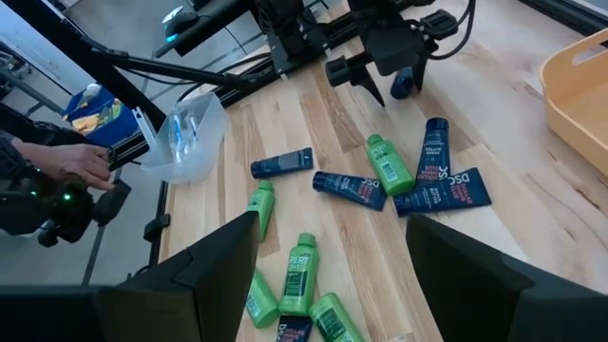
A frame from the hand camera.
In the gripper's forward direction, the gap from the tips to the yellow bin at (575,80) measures 26.6 centimetres.
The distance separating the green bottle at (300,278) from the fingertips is 28.3 centimetres.
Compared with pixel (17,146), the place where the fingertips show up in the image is lower.
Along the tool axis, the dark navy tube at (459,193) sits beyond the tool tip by 22.9 centimetres.
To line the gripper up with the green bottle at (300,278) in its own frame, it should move 1.6 centimetres to the left and 19.3 centimetres down.
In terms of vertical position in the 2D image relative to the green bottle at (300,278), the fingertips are further up.
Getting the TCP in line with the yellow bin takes 29.4 centimetres to the right and 3.1 centimetres up.
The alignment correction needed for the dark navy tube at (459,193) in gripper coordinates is 16.7 centimetres to the right and 9.2 centimetres down.
